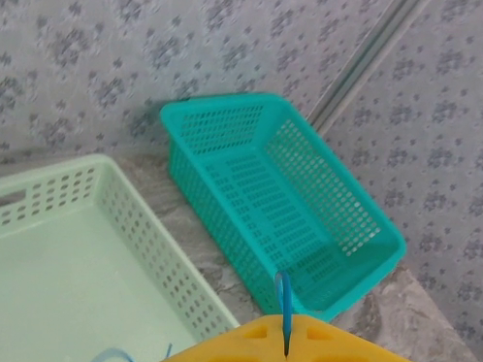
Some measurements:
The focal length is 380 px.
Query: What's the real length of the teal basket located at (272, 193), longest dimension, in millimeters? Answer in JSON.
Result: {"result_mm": 358}
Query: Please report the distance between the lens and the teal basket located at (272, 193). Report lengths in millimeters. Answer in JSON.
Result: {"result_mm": 665}
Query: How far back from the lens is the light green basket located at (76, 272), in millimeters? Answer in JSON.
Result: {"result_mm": 426}
